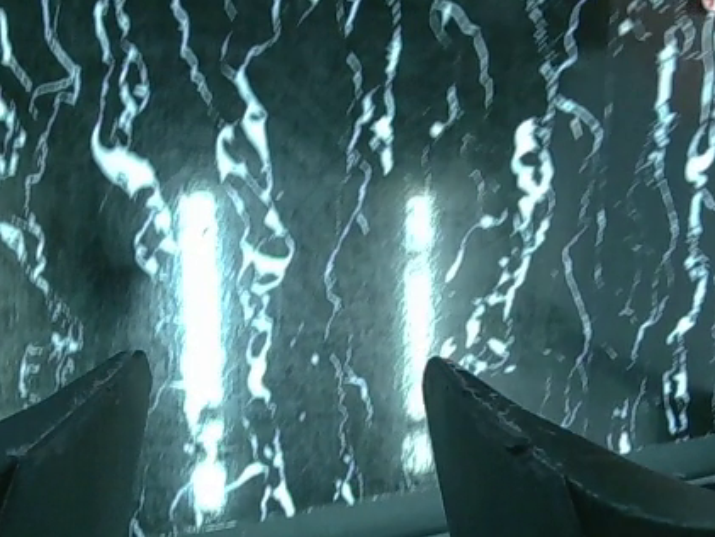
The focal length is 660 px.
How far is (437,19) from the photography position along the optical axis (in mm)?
340

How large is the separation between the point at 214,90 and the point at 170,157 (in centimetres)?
3.6

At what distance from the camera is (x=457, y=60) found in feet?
1.143

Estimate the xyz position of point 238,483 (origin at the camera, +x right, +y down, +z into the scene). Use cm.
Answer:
(-5.9, 10.7, 32.1)

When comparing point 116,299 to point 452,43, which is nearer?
point 116,299

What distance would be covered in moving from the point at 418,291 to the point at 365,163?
73 mm

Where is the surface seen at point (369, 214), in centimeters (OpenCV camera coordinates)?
(0.5, -2.7, 33.6)

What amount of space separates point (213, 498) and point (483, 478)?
9.39 inches

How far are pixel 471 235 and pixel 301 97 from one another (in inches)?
4.66

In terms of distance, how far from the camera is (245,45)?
300mm

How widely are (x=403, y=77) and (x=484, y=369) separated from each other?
165 millimetres

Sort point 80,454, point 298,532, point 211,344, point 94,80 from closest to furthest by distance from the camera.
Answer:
point 80,454 → point 94,80 → point 211,344 → point 298,532

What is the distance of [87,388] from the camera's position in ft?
0.368

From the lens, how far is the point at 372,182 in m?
0.335

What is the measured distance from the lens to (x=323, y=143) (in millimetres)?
321

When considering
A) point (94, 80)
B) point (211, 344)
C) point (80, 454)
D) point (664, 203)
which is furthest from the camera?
point (664, 203)

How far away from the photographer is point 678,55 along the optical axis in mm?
412

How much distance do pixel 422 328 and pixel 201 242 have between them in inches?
5.03

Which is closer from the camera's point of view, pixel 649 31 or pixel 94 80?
pixel 94 80

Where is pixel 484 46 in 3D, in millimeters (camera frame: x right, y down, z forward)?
(65, -115, 354)

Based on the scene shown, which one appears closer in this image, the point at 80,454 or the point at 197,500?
the point at 80,454

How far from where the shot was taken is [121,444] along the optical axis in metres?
0.121

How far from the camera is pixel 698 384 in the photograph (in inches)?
17.89
